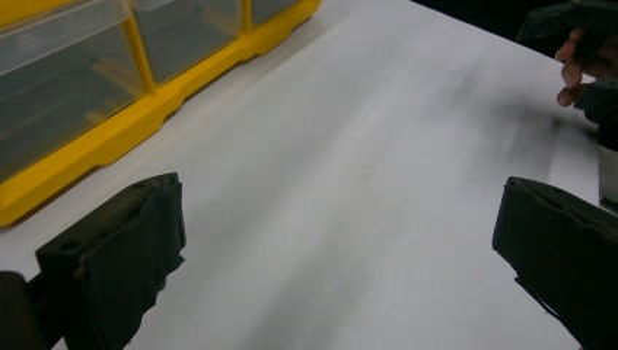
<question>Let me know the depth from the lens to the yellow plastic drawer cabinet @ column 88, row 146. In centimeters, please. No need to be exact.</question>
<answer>21</answer>
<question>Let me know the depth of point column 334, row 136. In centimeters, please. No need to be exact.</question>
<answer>29</answer>
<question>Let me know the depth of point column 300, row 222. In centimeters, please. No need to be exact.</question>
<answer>23</answer>
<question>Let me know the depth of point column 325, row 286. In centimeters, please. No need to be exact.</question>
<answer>21</answer>
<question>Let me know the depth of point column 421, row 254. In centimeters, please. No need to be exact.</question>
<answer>23</answer>
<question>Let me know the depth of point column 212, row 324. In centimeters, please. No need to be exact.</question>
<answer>18</answer>
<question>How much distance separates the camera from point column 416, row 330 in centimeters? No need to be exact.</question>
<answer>20</answer>
